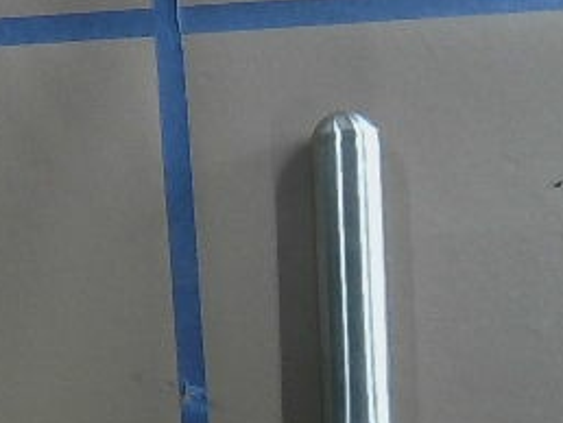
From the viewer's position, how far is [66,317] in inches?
14.05

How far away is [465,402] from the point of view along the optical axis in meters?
0.369

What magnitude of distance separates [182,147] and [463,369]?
0.129 metres

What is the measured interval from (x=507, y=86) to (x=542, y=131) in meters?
0.021

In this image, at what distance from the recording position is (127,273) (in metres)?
0.360

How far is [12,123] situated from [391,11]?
0.462 ft

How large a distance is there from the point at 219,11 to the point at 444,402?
16.2 centimetres

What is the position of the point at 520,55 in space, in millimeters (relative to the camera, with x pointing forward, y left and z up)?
(381, -85, 55)

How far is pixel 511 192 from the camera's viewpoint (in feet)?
1.237

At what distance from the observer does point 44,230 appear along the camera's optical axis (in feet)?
1.176

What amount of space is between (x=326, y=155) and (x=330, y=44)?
43 mm

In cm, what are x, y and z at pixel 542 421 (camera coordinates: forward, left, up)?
(37.2, -9.5, -7.7)

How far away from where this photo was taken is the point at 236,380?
361 mm

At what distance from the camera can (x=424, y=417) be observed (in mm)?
367

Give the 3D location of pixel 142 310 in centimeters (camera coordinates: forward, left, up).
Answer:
(36.0, 4.9, -3.5)

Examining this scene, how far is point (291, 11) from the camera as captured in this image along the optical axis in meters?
0.374

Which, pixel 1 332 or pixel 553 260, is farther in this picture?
pixel 553 260

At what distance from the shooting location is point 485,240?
37.5 centimetres

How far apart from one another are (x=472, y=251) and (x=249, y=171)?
8.5cm
